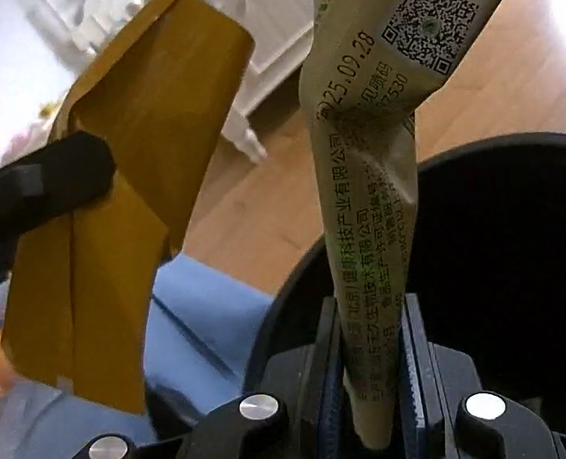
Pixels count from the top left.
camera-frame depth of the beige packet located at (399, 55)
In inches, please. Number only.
3.5
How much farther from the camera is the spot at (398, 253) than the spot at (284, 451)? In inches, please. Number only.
0.9
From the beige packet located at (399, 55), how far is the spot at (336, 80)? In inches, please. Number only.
0.5
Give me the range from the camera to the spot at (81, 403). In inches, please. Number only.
7.5
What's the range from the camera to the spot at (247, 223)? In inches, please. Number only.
57.9
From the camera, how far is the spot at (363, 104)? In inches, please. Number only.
3.7
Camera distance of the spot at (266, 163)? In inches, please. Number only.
65.6
